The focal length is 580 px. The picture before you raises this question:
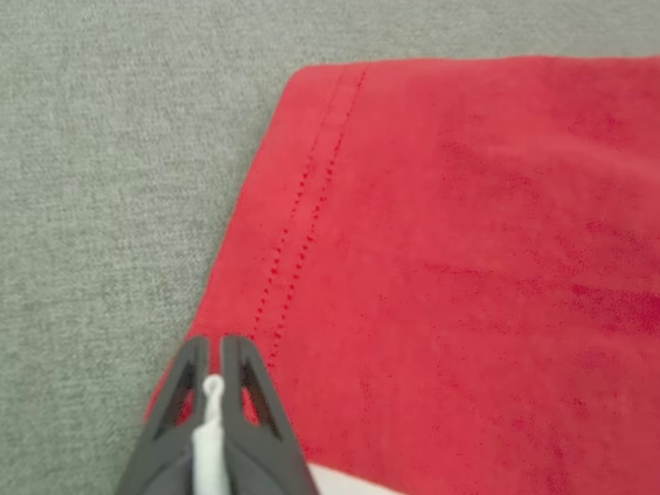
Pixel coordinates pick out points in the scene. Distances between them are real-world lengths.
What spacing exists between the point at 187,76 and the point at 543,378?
11.3 cm

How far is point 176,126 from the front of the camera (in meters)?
0.141

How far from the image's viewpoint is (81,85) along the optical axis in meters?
0.142

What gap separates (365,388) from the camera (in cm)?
10.7

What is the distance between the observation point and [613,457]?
11.1cm

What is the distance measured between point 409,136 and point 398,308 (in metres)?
0.047

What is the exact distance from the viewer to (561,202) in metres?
0.142

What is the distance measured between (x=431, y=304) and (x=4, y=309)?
0.086 meters

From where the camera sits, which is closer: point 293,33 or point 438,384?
point 438,384

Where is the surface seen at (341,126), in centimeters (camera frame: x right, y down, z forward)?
(0.2, -2.9, 14.5)

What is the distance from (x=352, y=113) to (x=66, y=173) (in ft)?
0.231

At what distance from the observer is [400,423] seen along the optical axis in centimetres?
10.5

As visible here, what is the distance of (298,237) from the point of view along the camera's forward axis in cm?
12.3

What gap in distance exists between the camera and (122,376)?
0.100 metres

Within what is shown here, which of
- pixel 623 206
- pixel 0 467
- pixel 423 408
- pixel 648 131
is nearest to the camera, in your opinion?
pixel 0 467

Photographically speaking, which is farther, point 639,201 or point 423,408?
point 639,201

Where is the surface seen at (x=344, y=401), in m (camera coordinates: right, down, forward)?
(0.002, 0.028, 0.104)

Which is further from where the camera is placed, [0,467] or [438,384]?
[438,384]

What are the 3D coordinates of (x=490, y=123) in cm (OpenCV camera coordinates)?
(3.8, -3.0, 15.3)

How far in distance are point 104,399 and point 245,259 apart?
0.040m

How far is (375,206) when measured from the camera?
5.25 inches

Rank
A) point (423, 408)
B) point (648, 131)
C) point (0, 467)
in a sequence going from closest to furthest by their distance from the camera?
point (0, 467) < point (423, 408) < point (648, 131)
